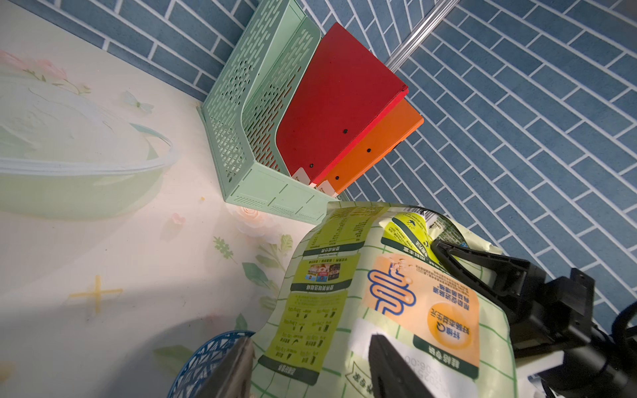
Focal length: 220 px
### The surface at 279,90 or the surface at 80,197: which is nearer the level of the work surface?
The surface at 80,197.

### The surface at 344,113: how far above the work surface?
9 inches.

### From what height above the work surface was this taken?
10 inches.

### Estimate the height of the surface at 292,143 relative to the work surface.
4 inches.

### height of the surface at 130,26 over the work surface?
2 inches.

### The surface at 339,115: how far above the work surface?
8 inches.

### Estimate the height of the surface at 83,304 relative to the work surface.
0 inches.

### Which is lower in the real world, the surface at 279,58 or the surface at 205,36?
The surface at 205,36.

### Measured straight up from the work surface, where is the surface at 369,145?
8 inches.

